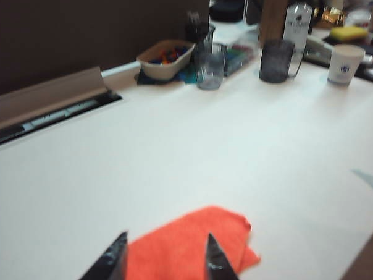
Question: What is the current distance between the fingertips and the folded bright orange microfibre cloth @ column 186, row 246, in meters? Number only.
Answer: 0.277

